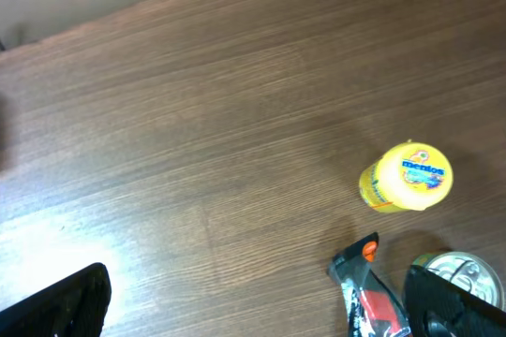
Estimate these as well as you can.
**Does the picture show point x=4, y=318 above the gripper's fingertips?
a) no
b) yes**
a

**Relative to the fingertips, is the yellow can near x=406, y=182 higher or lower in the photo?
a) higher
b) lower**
a

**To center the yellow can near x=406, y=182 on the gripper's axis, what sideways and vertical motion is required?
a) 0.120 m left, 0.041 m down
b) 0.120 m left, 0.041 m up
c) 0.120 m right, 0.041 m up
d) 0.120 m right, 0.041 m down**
d

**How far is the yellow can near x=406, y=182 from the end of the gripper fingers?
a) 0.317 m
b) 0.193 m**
b

